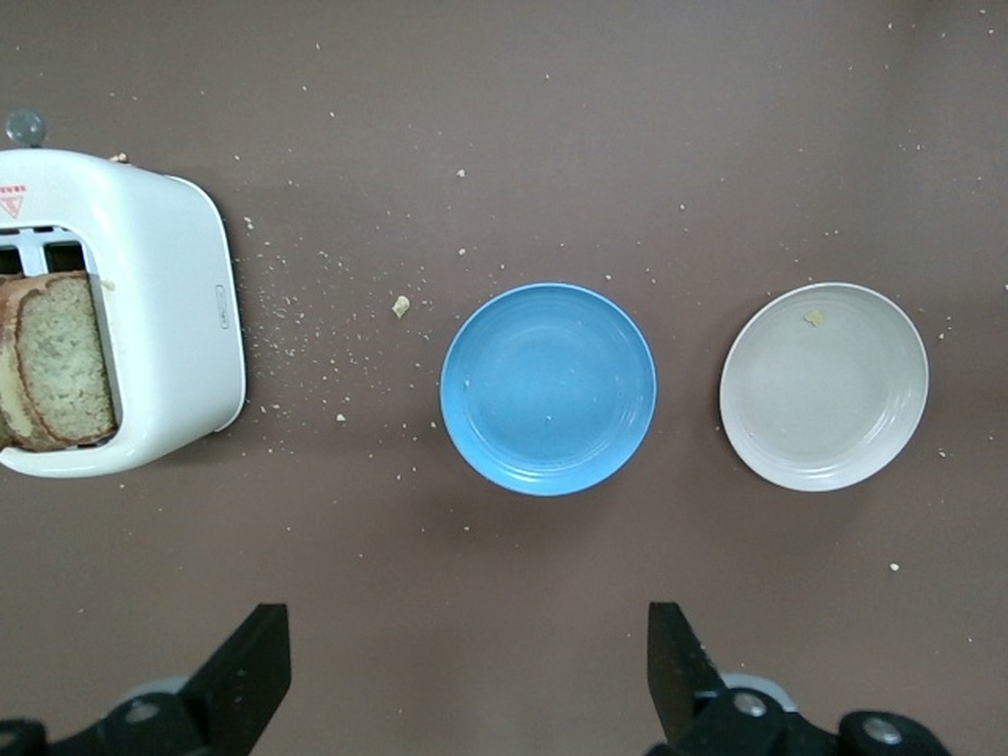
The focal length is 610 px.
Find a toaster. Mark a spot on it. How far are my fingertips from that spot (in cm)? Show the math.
Where the fingertips would meet: at (471, 615), depth ≈ 16.4 cm
Toaster: at (134, 227), depth ≈ 41.0 cm
Ahead = object depth − fingertip depth = 41.0 − 16.4 = 24.6 cm
Right of the fingertips ≈ -24.4 cm
Down from the fingertips ≈ -16.9 cm
Distance = √(ahead² + right² + down²) = √(24.6² + (-24.4)² + (-16.9)²) = 38.6 cm
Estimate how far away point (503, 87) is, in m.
0.536
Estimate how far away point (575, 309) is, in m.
0.557
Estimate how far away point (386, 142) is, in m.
0.542
